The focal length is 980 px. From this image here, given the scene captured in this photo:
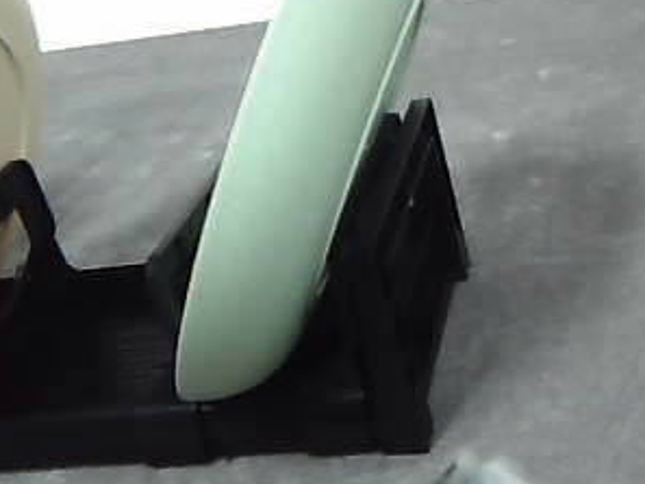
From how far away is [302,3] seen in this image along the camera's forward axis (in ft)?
0.810

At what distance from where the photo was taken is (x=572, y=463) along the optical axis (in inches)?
11.56

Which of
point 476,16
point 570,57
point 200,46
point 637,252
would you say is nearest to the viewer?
point 637,252

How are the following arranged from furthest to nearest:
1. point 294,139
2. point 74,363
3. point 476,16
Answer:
1. point 476,16
2. point 74,363
3. point 294,139

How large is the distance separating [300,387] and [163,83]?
0.441 meters

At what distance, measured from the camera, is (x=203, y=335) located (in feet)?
0.891

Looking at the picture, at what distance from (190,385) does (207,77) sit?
44.7 cm

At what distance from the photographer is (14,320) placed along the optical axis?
0.429 m

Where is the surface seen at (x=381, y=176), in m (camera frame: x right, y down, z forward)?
(0.019, -0.021, 0.321)

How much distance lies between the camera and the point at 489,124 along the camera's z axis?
0.530 meters

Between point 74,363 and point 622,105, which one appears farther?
point 622,105

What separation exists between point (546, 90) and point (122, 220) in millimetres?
242

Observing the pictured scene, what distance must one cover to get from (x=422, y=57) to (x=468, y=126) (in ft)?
0.405

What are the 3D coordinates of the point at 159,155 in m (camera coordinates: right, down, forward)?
(-0.095, -0.051, 0.611)

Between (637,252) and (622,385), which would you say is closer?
(622,385)

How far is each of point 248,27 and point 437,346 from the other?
49.1 centimetres

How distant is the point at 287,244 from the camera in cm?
25.9

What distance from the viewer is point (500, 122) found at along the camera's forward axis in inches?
20.75

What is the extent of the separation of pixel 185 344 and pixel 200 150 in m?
0.339

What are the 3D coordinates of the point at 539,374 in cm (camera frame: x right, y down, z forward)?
(7.6, 4.7, 33.7)

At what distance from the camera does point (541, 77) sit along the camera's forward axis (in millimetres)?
566

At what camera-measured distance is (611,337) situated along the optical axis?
1.120 feet
